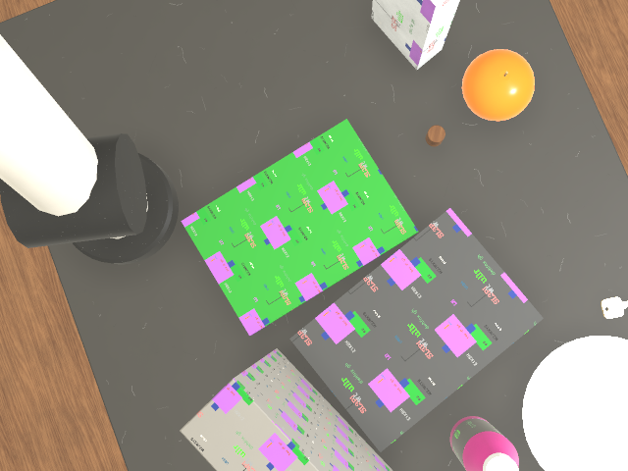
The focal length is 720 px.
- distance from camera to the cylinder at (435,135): 32 inches
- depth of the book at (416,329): 31 inches
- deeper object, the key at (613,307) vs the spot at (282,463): The key at (613,307)
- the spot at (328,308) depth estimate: 31 inches
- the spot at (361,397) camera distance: 31 inches
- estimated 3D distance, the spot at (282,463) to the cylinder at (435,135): 17 inches
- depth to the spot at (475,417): 31 inches
